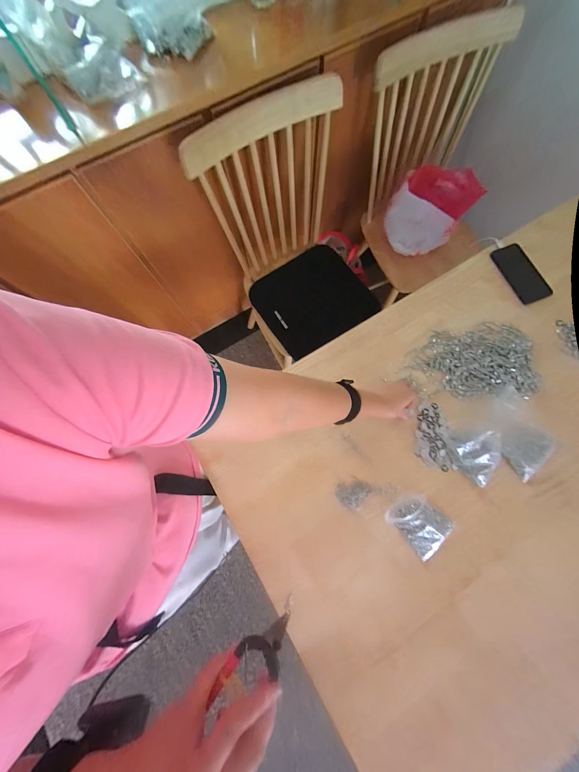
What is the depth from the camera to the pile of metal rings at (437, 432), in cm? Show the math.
Edge pixels: (428, 401), (442, 471)
True size parallel to the image plane ~ 14.3 cm
Apparent size = sqrt((442 - 428)**2 + (471 - 401)**2) = 71 px
Focal length ~ 260 px
Depth = focal length * true size / apparent size = 260 * 14.3 / 71 = 52.4 cm
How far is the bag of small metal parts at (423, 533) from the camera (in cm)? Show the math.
Edge pixels: (396, 502), (438, 550)
True size parallel to the image plane ~ 11.7 cm
Apparent size = sqrt((438 - 396)**2 + (550 - 502)**2) = 64 px
Depth = focal length * true size / apparent size = 260 * 11.7 / 64 = 47.5 cm
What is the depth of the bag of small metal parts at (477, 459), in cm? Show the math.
Edge pixels: (480, 432), (480, 487)
True size parallel to the image plane ~ 10.4 cm
Apparent size = 487 - 432 = 55 px
Depth = focal length * true size / apparent size = 260 * 10.4 / 55 = 49.2 cm
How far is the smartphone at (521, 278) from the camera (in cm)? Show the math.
Edge pixels: (501, 247), (540, 301)
True size parallel to the image plane ~ 15.3 cm
Apparent size = sqrt((540 - 501)**2 + (301 - 247)**2) = 67 px
Depth = focal length * true size / apparent size = 260 * 15.3 / 67 = 59.4 cm
